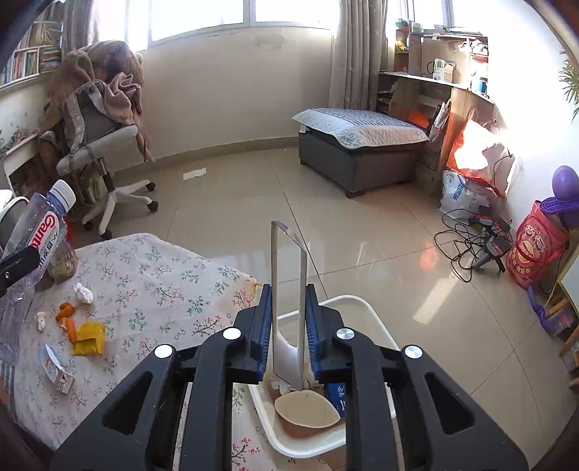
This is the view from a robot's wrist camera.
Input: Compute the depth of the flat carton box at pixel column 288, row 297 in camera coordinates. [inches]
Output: About 26.4 in.
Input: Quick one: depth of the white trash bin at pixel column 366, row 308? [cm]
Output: I'd estimate 34.3 cm.
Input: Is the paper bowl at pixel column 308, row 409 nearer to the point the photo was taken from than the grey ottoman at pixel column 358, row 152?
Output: yes
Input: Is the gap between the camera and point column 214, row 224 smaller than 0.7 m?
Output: no
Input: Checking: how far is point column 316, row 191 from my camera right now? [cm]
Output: Around 116.4 cm.
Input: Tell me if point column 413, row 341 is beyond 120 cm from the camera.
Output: no
